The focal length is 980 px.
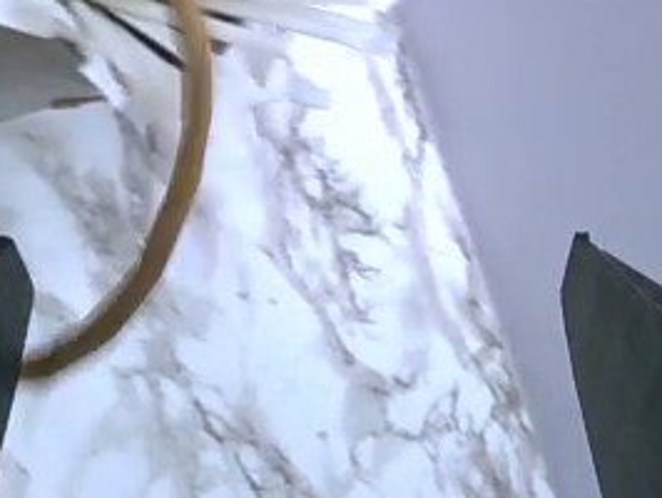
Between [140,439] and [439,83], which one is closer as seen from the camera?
[140,439]

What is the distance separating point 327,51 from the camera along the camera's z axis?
0.605 meters

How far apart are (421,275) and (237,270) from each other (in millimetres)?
148

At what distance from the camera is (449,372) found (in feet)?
2.215

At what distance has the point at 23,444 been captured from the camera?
486 mm

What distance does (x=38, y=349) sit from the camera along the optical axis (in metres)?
0.488

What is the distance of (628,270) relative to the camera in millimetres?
132

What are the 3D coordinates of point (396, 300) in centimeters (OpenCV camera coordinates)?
(4.3, 3.2, 64.4)

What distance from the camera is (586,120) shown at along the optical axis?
579 millimetres

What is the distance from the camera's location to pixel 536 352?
70.1 cm

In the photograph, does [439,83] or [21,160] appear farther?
[439,83]

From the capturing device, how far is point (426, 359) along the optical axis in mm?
661

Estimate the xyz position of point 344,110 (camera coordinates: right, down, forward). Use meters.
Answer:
(0.009, -0.088, 0.615)

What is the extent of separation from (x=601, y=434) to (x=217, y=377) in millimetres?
436

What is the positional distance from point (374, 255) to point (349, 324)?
0.158ft

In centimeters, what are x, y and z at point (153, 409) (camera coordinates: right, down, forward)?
(-9.5, 8.4, 53.1)

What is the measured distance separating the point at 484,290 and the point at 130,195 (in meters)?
0.284

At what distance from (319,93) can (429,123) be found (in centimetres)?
10.4

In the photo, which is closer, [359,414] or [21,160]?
[21,160]

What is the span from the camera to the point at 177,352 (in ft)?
1.770

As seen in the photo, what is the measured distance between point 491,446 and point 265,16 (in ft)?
1.437

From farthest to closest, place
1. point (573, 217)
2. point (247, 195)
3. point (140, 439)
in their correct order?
point (573, 217) > point (247, 195) > point (140, 439)

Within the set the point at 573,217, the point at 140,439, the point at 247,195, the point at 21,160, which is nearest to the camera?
the point at 21,160
